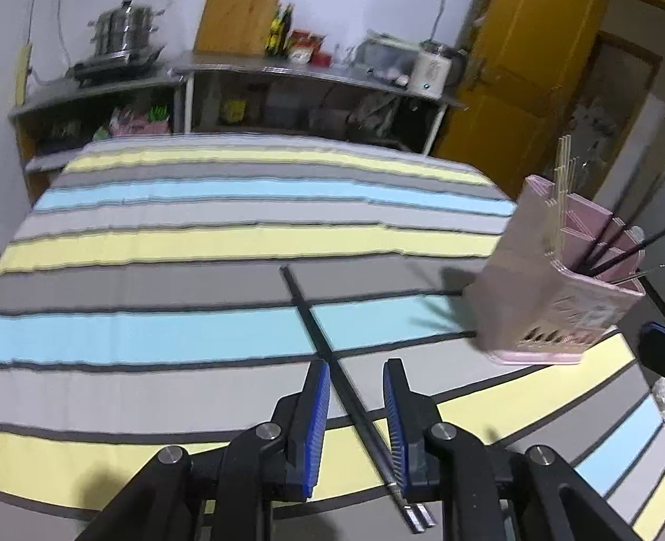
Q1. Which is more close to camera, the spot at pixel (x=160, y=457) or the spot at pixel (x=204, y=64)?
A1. The spot at pixel (x=160, y=457).

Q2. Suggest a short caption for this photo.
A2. Robot gripper reaching for chopsticks

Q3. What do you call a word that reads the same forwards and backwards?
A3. A palindrome

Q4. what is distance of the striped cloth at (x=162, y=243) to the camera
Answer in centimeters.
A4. 27.7 cm.

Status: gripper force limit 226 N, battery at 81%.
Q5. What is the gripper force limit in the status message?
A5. 226 N

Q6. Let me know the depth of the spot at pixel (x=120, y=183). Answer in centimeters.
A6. 33.2 cm.

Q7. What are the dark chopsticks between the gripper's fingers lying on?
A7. A striped tablecloth

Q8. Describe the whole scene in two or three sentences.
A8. A black two-fingered gripper reaches over a table covered with a striped cloth in yellow, blue and grey. A pair of dark sticks lies in front of it, and a pink holder with more sticks stands to the right. Behind the table are a counter with a metal pot and other kitchen items, and a yellow-brown door.

